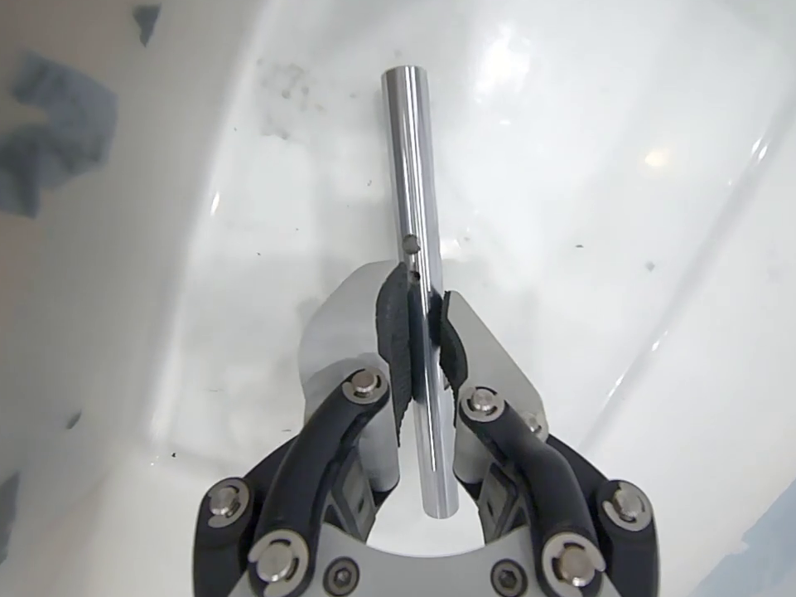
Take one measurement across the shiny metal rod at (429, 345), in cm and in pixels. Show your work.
Real span ≈ 14.7 cm
Edges: (403, 66), (446, 517)
Span in the image = √((446 - 403)² + (517 - 66)²) = 453 px
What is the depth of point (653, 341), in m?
0.159
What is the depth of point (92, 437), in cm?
12.1
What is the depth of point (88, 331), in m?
0.101
